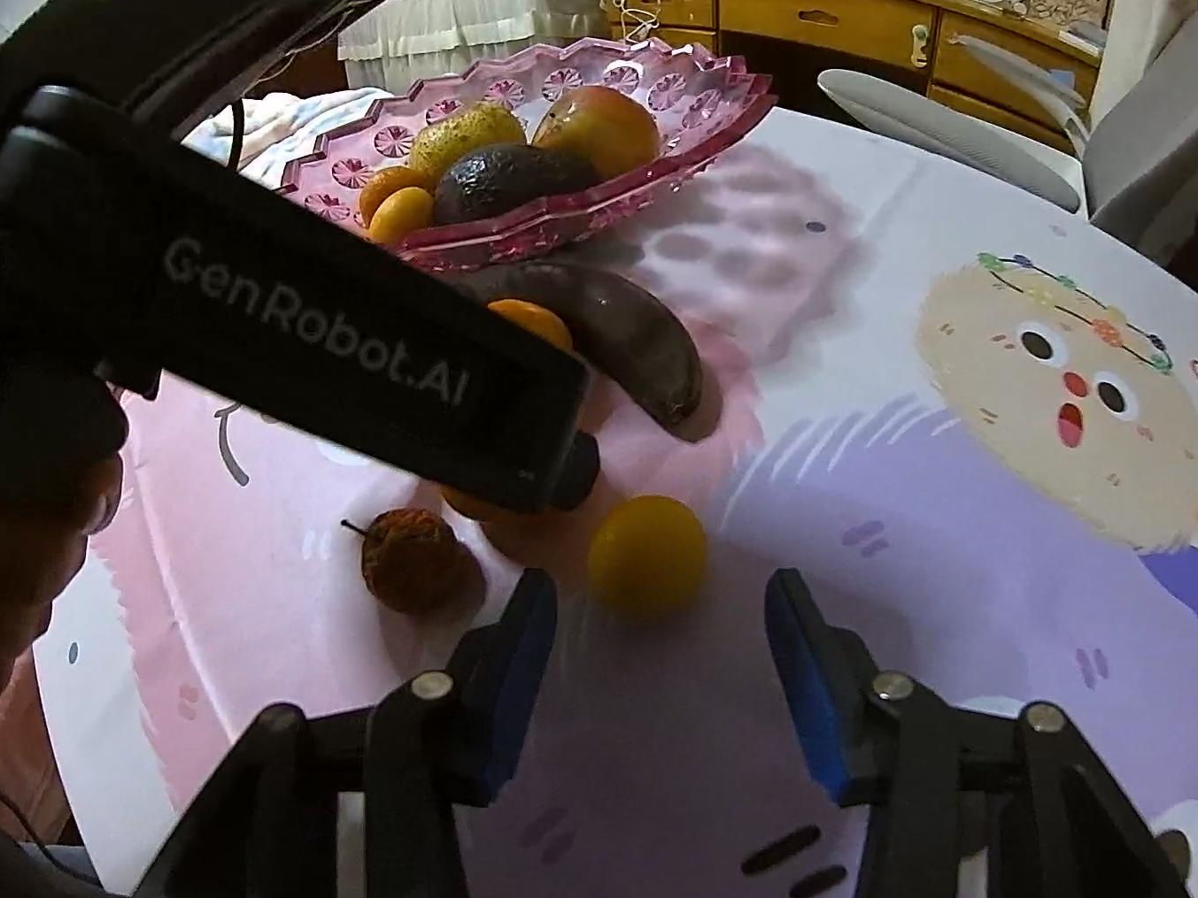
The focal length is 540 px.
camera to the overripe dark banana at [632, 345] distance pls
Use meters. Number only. 0.185
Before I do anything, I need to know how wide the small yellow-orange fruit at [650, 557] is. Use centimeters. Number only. 3.1
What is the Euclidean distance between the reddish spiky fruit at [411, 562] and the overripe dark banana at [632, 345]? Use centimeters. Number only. 10.2
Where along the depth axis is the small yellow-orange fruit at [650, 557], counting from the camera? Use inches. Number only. 5.3
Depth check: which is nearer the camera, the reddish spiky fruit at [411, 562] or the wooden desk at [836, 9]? reddish spiky fruit
